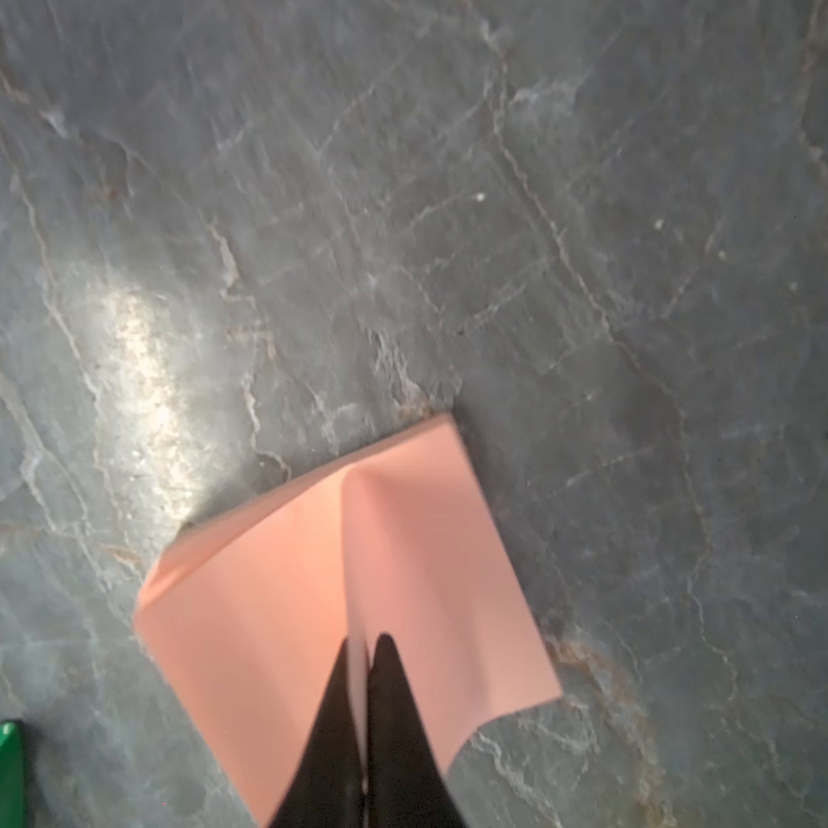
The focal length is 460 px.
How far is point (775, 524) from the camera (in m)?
0.117
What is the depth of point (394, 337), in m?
0.107
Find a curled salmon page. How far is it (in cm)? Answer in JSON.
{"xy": [241, 584], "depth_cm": 11.9}
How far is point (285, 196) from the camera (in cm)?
10.0
